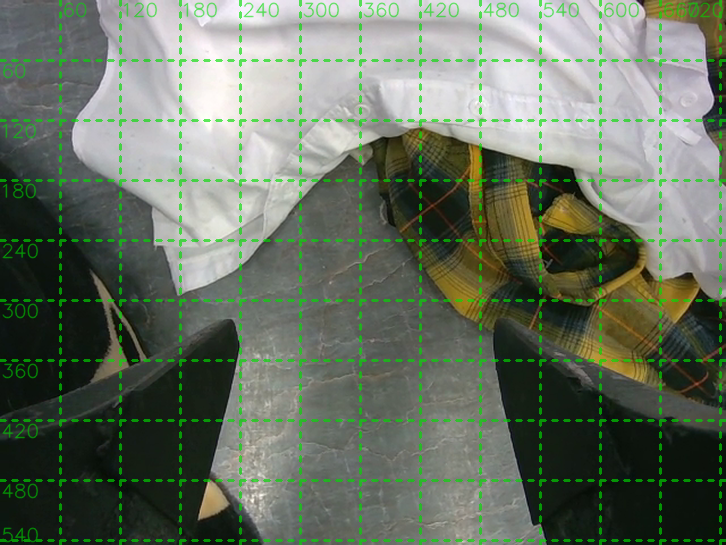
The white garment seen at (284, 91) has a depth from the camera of 356 millimeters.
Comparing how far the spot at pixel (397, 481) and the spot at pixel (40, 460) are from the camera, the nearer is the spot at pixel (40, 460).
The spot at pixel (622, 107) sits 316 millimeters from the camera.
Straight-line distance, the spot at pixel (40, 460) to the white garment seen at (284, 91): 343 millimeters.
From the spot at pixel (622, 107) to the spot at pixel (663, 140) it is 48 millimeters.
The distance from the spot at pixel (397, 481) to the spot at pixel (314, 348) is 124 millimeters.
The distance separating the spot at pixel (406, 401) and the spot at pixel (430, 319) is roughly 70 millimeters.
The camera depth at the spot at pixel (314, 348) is 359 millimeters.
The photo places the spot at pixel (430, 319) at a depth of 372 millimeters.
